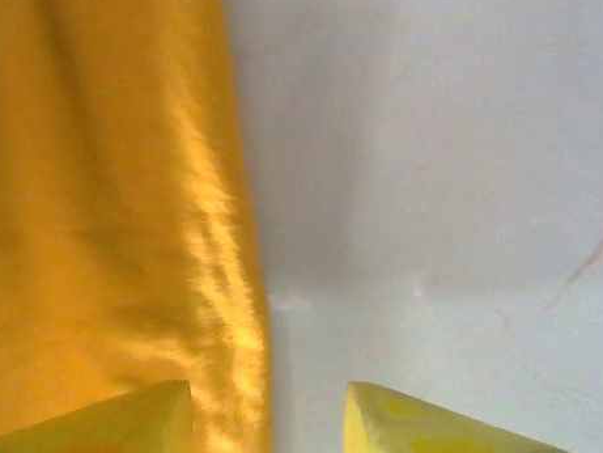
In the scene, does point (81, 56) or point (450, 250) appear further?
point (450, 250)

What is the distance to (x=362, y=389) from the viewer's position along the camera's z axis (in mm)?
87

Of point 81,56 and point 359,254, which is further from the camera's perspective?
point 359,254

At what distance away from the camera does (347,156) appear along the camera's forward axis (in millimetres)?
102

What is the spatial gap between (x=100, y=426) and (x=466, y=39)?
0.292ft

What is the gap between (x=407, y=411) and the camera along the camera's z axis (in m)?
0.08

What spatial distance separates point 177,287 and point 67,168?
1.28 inches

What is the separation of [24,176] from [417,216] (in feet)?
0.26

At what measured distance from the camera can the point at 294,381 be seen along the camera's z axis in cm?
12.0

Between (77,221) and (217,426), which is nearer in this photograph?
(77,221)

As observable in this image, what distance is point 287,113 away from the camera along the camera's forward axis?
9.7cm

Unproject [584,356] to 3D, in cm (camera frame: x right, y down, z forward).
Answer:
(6.6, 3.0, 12.4)

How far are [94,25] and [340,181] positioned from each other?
54 millimetres

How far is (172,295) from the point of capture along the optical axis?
0.353 feet

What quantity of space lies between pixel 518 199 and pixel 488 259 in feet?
0.05

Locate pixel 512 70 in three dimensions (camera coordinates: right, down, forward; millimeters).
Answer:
(39, -29, 98)

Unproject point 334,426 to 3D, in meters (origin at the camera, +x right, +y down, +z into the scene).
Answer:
(0.008, 0.049, 0.126)

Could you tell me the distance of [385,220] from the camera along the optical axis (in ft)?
0.35

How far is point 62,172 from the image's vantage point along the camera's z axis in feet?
0.31

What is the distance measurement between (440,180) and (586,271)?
0.133 feet

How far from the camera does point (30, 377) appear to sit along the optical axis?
11.4 cm
